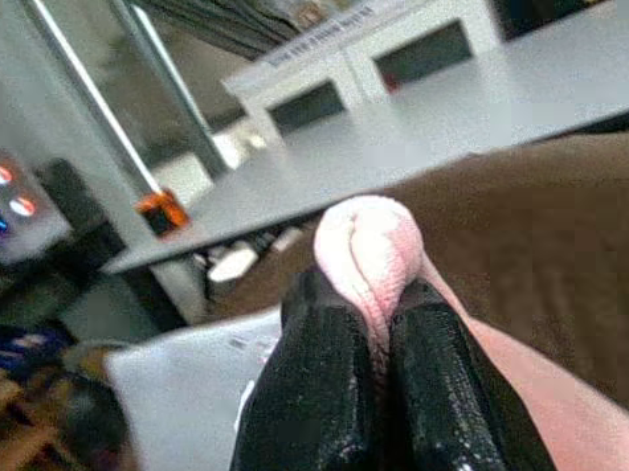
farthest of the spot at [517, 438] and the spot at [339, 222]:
The spot at [339, 222].
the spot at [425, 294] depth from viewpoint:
8.0cm.
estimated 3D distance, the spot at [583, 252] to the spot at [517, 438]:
49.2cm.
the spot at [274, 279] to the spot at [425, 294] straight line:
64.9cm.
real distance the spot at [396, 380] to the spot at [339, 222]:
2.9cm.
